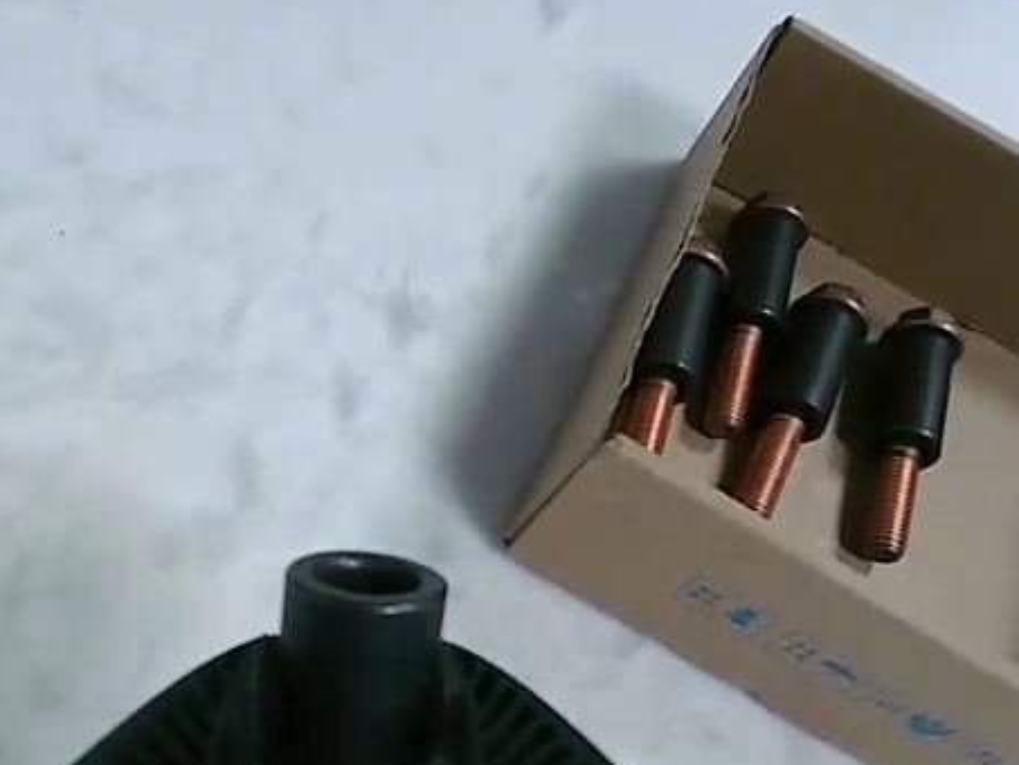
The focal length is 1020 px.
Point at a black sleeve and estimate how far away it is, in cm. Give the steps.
Position in the image: (358, 709)
Endpoints: (279, 714), (438, 723)
Size in pixels = sqrt((438 - 279)^2 + (723 - 714)^2) = 159 px
Actual size: about 2.0 cm
Depth = focal length * actual size / size in pixels = 1020 * 2.0 / 159 = 12.8 cm
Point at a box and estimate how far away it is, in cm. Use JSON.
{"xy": [727, 565], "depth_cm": 19.0}
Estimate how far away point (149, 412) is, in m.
0.231
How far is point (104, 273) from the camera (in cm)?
24.5
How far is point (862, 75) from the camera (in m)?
0.240
